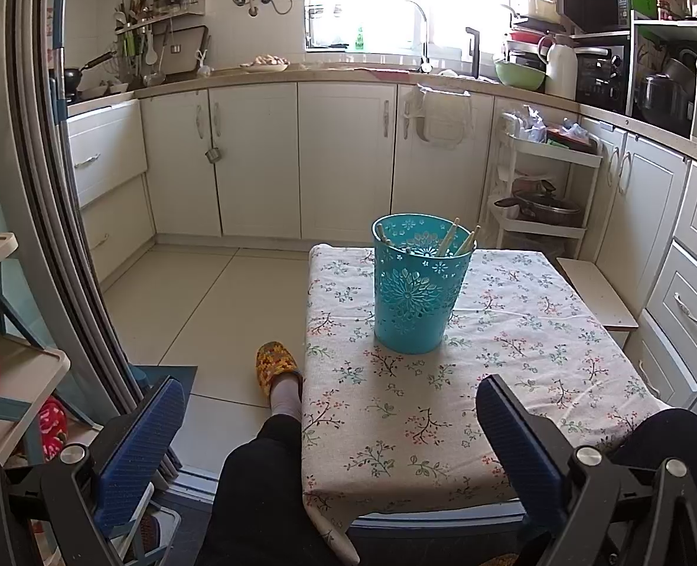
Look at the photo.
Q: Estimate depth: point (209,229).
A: 1550 mm
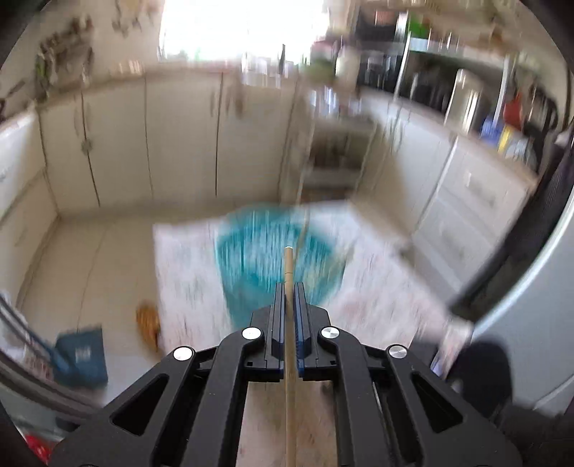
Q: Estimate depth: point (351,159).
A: 1071 mm
